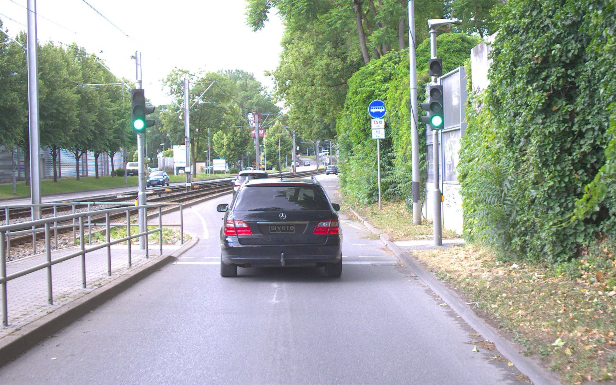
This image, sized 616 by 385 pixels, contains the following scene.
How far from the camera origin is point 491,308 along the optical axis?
458 inches

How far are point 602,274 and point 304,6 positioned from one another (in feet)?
115

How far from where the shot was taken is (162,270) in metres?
17.0

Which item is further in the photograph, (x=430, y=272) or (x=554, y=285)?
(x=430, y=272)

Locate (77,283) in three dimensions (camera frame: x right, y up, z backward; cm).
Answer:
(-301, -123, -1447)

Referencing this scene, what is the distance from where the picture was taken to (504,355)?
951 cm

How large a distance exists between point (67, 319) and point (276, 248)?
4547 millimetres

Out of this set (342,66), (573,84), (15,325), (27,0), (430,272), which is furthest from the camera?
(342,66)

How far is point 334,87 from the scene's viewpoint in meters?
56.0

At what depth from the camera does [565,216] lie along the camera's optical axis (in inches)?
511

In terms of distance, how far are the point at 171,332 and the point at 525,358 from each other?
3.68 m

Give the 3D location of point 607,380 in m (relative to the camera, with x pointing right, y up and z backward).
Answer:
(2.02, -1.28, -7.39)

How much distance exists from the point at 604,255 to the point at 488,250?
4.76 m

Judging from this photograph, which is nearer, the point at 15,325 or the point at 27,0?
the point at 15,325

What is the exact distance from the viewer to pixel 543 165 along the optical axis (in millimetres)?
13363

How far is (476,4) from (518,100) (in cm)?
3059

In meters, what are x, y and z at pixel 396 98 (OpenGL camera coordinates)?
(2.57, 2.54, -31.25)

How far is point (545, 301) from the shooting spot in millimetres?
11386

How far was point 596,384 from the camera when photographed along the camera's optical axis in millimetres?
7544

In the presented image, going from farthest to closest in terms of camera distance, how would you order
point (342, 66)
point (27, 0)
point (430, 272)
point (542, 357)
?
1. point (342, 66)
2. point (27, 0)
3. point (430, 272)
4. point (542, 357)

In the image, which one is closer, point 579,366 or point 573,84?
point 579,366

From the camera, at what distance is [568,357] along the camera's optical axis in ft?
27.9

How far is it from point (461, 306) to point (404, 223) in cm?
1702
